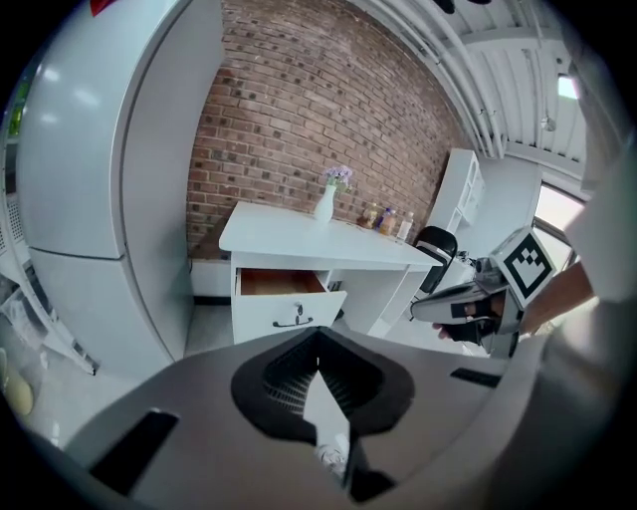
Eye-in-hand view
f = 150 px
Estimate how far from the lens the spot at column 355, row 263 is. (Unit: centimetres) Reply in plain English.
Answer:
The spot at column 355, row 263 lies at roughly 57.2 centimeters from the camera.
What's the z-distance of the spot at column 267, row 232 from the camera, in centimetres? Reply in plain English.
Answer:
The spot at column 267, row 232 appears at a camera distance of 44.2 centimeters.
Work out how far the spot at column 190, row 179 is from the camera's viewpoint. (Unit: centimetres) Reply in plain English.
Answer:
Judging by eye, the spot at column 190, row 179 is 60.6 centimeters from the camera.
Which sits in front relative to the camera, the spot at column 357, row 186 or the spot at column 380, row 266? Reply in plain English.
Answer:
The nearer to the camera, of the spot at column 357, row 186 and the spot at column 380, row 266, is the spot at column 380, row 266.
